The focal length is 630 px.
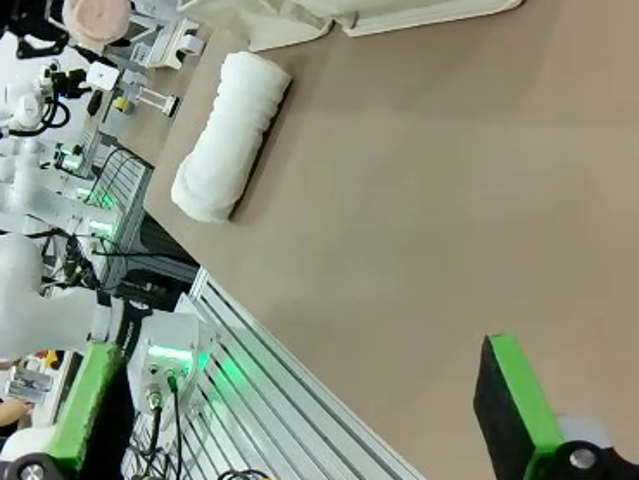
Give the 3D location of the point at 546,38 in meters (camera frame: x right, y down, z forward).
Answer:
(0.158, -0.137, 0.398)

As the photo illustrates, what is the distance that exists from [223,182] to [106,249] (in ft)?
4.516

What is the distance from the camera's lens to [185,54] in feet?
6.663

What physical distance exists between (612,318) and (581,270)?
36mm

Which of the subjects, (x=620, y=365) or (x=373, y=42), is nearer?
(x=620, y=365)

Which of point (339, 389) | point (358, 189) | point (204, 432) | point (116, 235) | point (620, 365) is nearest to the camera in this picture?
point (620, 365)

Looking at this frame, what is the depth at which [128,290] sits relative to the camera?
200.7cm

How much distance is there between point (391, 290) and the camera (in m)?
0.459

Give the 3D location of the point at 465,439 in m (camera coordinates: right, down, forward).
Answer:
(0.086, 0.118, 0.350)

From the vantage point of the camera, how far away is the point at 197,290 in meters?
1.180

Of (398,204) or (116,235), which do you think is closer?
(398,204)

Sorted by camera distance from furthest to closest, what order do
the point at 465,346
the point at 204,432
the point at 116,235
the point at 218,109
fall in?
the point at 116,235 > the point at 204,432 > the point at 218,109 > the point at 465,346

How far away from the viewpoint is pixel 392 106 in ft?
1.774

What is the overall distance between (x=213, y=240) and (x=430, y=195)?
0.413 m

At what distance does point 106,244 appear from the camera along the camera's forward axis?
6.467ft

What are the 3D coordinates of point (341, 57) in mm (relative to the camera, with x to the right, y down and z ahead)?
(24, -197, 660)

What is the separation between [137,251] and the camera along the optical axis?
199.2 cm

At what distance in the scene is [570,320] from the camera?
31.6 centimetres

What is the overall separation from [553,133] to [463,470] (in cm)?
21.1

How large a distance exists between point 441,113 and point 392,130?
6.1cm

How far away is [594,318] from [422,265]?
155 millimetres

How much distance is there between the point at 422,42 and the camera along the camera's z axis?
53.2 cm

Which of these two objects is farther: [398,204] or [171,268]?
[171,268]
